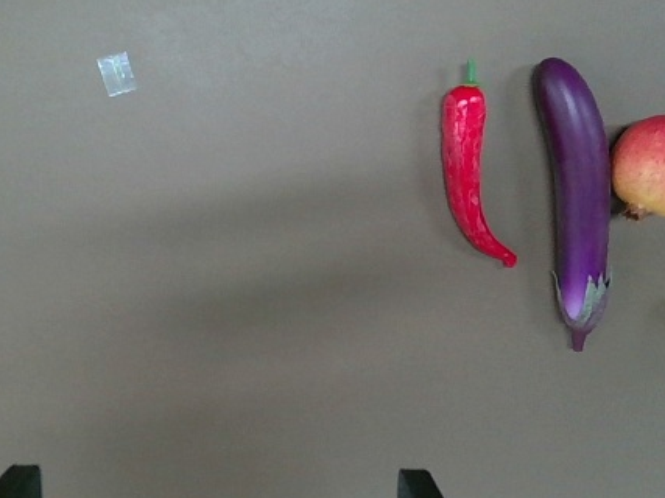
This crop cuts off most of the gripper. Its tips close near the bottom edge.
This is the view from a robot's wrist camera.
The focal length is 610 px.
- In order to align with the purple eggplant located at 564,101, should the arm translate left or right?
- right
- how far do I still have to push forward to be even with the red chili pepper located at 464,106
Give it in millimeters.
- ~310 mm
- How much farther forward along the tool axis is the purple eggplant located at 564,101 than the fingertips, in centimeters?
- ~30.7 cm
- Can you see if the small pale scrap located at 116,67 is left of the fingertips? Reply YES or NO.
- YES
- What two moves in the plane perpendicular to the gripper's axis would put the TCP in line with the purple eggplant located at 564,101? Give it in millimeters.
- right by 241 mm / up by 151 mm
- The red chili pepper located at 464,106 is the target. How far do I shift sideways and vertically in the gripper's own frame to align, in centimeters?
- right by 16.6 cm / up by 14.7 cm
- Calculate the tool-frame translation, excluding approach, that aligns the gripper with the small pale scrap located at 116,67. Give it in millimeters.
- left by 104 mm / up by 180 mm
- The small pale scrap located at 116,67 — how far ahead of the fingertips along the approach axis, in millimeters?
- ~329 mm
